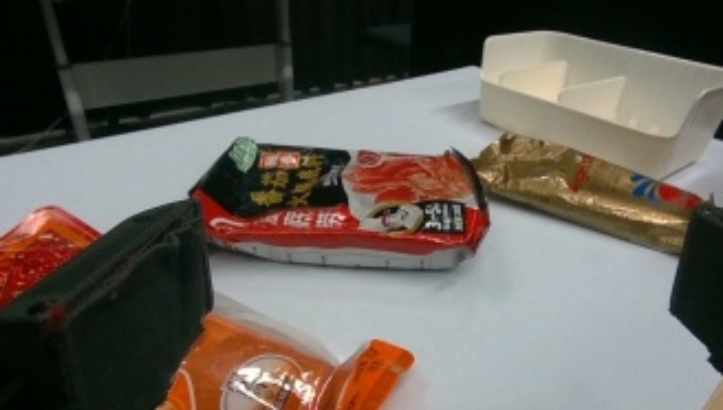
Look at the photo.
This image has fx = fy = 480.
[request] Which one's further back, the spot at pixel (620, 181) or the spot at pixel (38, 29)?
[reply] Out of the spot at pixel (620, 181) and the spot at pixel (38, 29), the one further from the camera is the spot at pixel (38, 29).
[request] distance camera the spot at pixel (3, 263)
[reply] The scene depth at the spot at pixel (3, 263) is 0.28 m.
[request] Order the spot at pixel (228, 100) and the spot at pixel (622, 9) by distance to the camera: which is closest?
[reply] Between the spot at pixel (622, 9) and the spot at pixel (228, 100), the nearer to the camera turns out to be the spot at pixel (622, 9).
[request] distance camera the spot at pixel (435, 9)
[reply] The spot at pixel (435, 9) lies at roughly 1.50 m from the camera.
[request] How much distance separates the camera from the spot at pixel (322, 67)?
[reply] The scene depth at the spot at pixel (322, 67) is 2.63 m.
